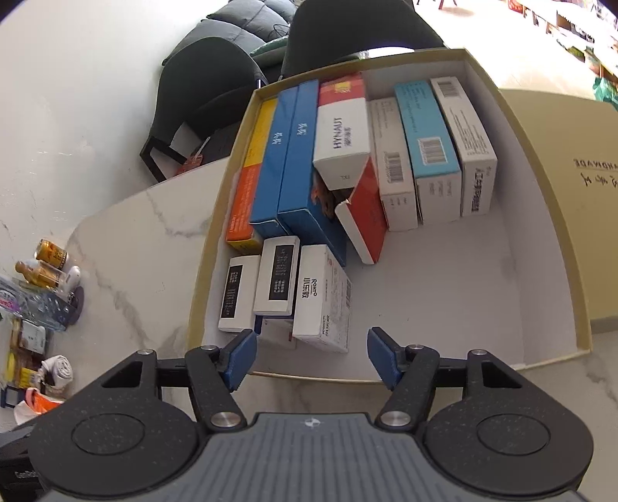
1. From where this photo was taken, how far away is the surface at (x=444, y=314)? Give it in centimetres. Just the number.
22.5
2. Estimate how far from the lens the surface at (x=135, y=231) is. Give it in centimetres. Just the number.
45.2
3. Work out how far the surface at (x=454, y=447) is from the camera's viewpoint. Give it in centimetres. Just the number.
4.4
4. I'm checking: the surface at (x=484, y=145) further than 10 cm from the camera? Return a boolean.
true
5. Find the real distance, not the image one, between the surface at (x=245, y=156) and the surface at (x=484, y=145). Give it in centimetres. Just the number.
21.2
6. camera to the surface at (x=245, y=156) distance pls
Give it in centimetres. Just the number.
25.2
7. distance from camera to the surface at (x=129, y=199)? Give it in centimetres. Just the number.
51.1
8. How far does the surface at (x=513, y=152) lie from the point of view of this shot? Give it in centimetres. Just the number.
17.1
